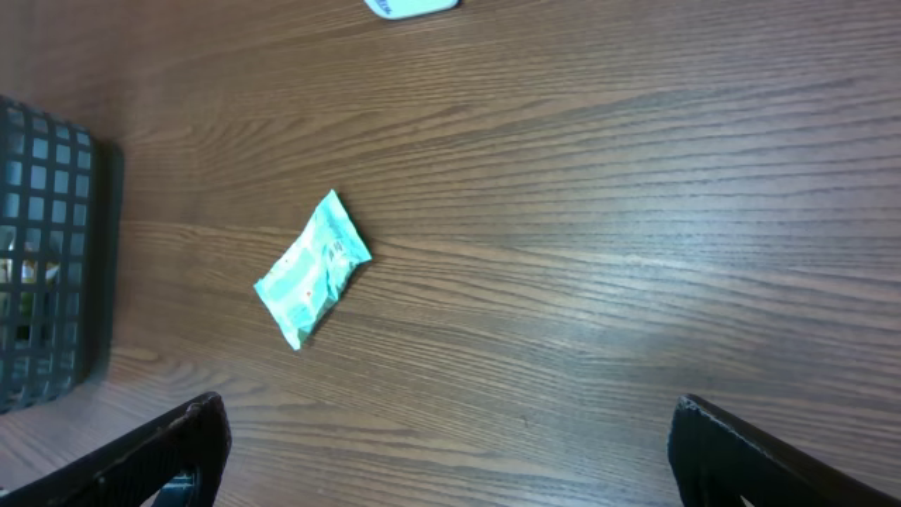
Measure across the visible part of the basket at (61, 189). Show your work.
Physical span ≈ 33.5 cm
Opposite edges: (60, 119), (60, 395)
Span in the image = 395 − 119 = 276 px
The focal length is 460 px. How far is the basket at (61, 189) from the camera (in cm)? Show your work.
Depth = focal length × physical span ÷ span in the image = 460 × 33.5 ÷ 276 = 55.8 cm
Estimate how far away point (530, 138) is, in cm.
36.7
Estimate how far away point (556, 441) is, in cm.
33.8
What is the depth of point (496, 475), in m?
0.36
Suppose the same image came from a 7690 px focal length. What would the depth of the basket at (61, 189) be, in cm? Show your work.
Depth = focal length × physical span ÷ span in the image = 7690 × 33.5 ÷ 276 = 933.4 cm
